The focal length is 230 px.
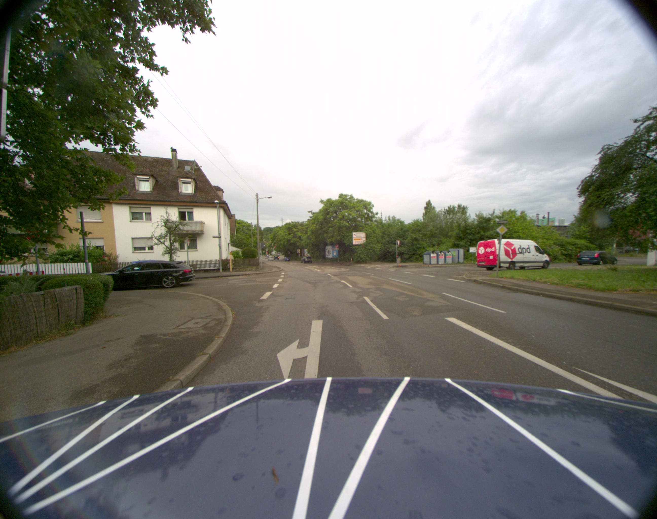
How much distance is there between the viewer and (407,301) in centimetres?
833

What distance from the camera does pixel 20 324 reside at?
382 cm

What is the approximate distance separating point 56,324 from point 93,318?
93 centimetres

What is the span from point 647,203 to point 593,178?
3.76m

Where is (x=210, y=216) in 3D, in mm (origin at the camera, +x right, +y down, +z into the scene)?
(-12074, -4662, 23349)

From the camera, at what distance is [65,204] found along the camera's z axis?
516 cm

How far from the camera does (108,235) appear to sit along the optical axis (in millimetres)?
20690

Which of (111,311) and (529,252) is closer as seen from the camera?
(111,311)

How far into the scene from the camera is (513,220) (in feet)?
118

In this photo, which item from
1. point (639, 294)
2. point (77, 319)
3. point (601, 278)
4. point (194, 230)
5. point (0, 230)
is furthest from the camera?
point (194, 230)

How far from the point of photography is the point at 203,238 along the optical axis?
23.2 meters

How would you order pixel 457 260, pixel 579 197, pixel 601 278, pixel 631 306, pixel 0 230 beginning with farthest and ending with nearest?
pixel 457 260 > pixel 579 197 > pixel 601 278 > pixel 631 306 > pixel 0 230

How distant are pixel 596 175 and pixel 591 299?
8.34 meters

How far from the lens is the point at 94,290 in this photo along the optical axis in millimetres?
5236

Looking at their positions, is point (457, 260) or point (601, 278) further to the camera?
point (457, 260)

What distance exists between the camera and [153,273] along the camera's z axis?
12.0 m

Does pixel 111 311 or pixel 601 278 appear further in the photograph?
pixel 601 278

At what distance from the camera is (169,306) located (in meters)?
7.70

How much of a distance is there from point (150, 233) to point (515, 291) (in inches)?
1094

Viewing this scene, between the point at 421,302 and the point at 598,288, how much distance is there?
21.3 ft

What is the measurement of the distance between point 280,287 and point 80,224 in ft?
25.5

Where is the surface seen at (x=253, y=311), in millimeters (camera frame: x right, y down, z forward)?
(-2435, 1587, 7398)

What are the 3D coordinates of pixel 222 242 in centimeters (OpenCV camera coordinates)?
(-1111, -197, 2386)
